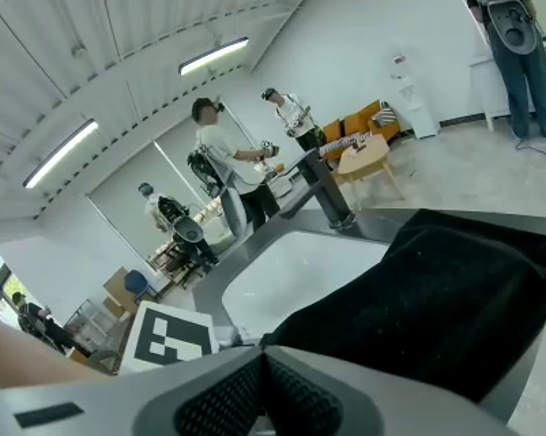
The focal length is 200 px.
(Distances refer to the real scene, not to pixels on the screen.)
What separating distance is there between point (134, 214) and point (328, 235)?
449.8cm

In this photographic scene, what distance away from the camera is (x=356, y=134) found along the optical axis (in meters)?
3.149

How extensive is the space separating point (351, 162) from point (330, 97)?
2.398m

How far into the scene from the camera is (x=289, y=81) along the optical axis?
3.885 meters

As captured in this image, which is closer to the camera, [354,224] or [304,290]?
[354,224]

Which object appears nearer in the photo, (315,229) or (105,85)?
(315,229)

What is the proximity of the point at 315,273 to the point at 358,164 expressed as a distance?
60.34 inches

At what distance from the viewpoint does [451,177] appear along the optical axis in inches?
60.79

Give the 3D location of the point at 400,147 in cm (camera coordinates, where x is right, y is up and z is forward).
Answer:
(185.9, 106.6, 271.7)

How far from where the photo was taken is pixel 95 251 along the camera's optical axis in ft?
11.048

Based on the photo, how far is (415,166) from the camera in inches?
81.20

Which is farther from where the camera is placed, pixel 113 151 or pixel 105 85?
pixel 113 151

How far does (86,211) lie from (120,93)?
2.456 meters

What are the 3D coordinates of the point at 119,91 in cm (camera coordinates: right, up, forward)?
(-214.4, 187.5, 231.7)

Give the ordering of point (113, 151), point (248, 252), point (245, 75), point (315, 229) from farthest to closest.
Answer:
1. point (245, 75)
2. point (113, 151)
3. point (248, 252)
4. point (315, 229)

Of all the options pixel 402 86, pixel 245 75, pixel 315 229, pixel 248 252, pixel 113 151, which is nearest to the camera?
pixel 315 229

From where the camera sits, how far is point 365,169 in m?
1.719

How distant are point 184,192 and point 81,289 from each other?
3.114m

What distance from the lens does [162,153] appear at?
13.216 ft

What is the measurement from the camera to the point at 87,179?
10.684 ft

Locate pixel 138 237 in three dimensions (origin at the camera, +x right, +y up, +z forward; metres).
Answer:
(-2.848, -0.353, 3.837)

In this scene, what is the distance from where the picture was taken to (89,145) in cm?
275.8

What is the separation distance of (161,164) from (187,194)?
2.797 feet
